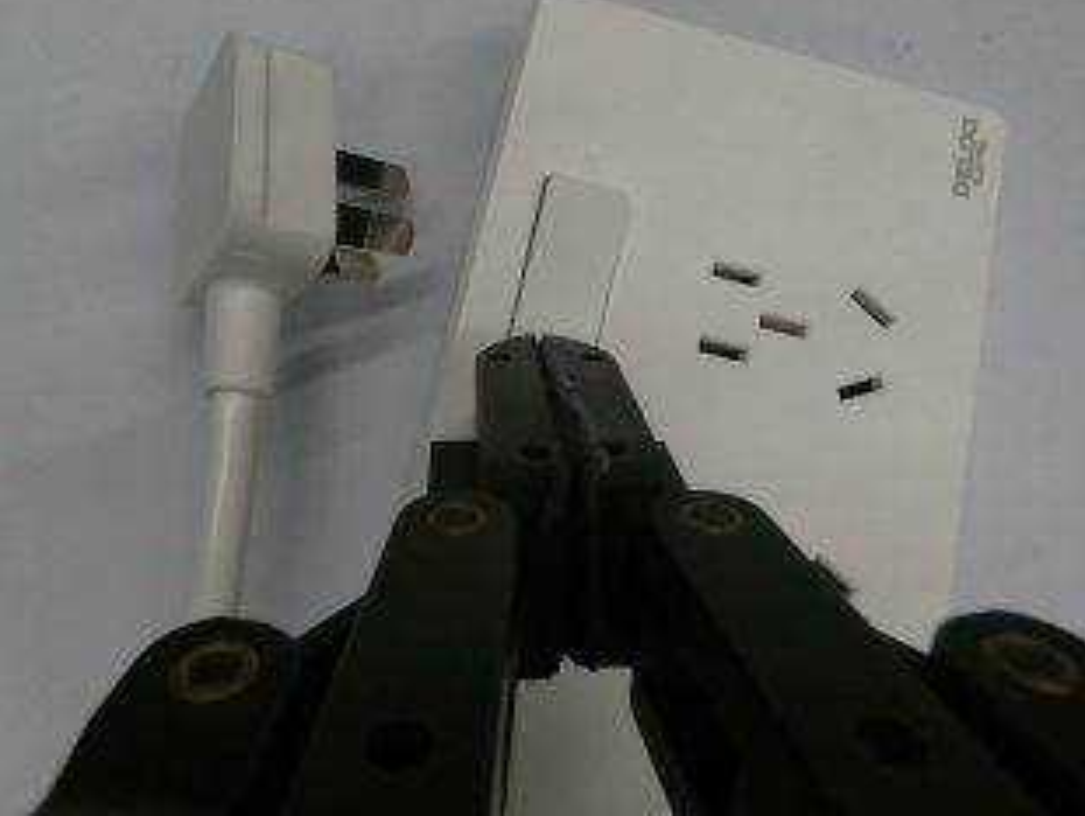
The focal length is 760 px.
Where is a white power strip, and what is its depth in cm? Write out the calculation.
Pixel: (736, 222)
Endpoints: (473, 242), (975, 383)
Size in pixels = √((975 − 473)² + (383 − 242)²) = 521 px
Physical size ≈ 8.4 cm
Distance from the camera = focal length × physical size / size in pixels = 760 × 8.4 / 521 = 12.3 cm
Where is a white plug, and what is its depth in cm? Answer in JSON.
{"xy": [260, 215], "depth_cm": 10.5}
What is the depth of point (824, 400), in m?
0.120
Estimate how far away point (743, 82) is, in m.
0.127
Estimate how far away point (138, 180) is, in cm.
14.1
